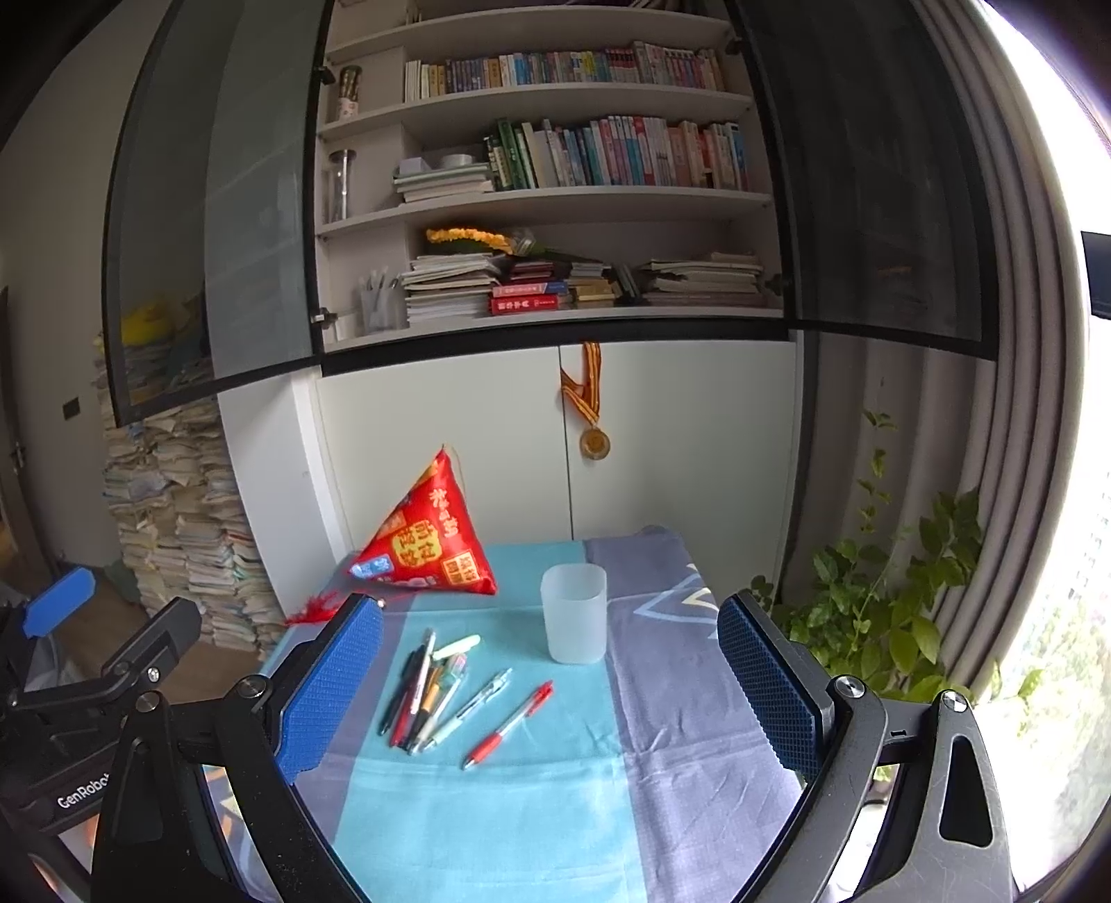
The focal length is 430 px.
Question: If the frosted cup is struck on the side facing toward the leafy plant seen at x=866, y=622, which way does it get knocked from the camera's view, right or left?
Answer: left

Question: If you slide a card upward over the picture from the bottom, which of the medal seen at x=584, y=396 or the leafy plant disappears later?
Answer: the medal

Question: Would shoving the leafy plant leftward bring it closer to the middle of the picture?
Answer: yes

